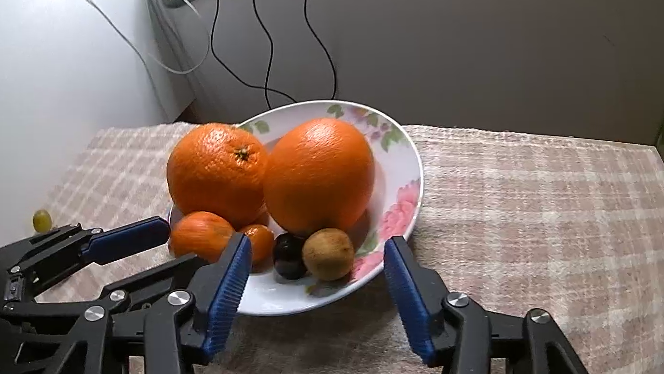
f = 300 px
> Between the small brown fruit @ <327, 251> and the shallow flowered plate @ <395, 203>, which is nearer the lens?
small brown fruit
